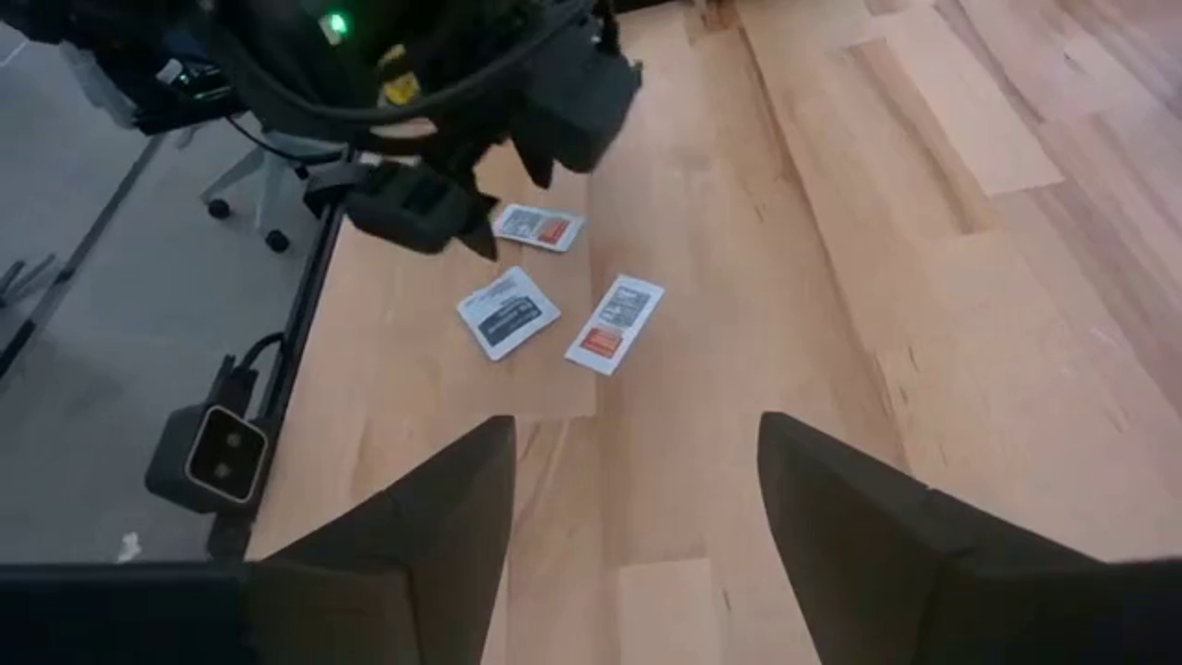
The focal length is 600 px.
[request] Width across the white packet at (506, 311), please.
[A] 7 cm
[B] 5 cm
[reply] B
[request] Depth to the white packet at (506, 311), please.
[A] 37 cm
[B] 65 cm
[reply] A
